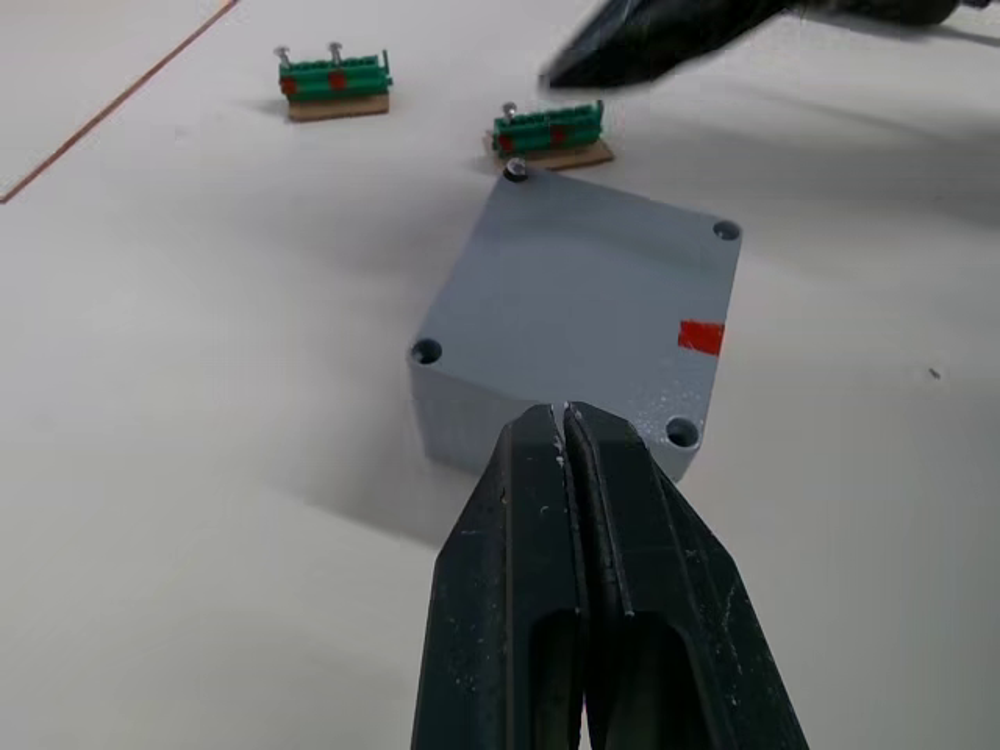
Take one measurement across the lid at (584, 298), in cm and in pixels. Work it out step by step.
Actual span ~ 6.8 cm
Edges: (461, 254), (720, 347)
Span in the image = sqrt((720 - 461)**2 + (347 - 254)**2) = 275 px
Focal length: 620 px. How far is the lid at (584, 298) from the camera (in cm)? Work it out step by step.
Depth = focal length * actual span / span in the image = 620 * 6.8 / 275 = 15.3 cm
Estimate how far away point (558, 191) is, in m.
0.172
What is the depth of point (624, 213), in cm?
16.9
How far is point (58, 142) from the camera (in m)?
0.260
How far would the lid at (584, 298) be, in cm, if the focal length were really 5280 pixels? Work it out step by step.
Depth = focal length * actual span / span in the image = 5280 * 6.8 / 275 = 130.6 cm
